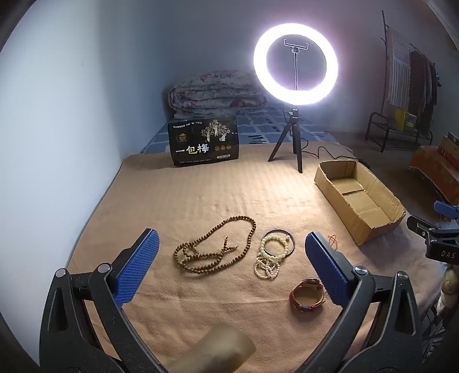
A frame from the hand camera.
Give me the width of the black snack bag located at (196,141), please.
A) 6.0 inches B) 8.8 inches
A
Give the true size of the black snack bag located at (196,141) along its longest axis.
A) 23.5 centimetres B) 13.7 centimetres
A
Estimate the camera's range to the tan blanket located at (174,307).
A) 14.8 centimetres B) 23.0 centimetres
B
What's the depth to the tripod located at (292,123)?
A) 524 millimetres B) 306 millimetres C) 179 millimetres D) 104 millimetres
A
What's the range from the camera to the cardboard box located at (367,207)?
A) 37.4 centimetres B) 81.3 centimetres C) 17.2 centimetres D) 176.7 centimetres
A
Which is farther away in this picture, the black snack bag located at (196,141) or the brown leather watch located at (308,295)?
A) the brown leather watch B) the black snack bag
B
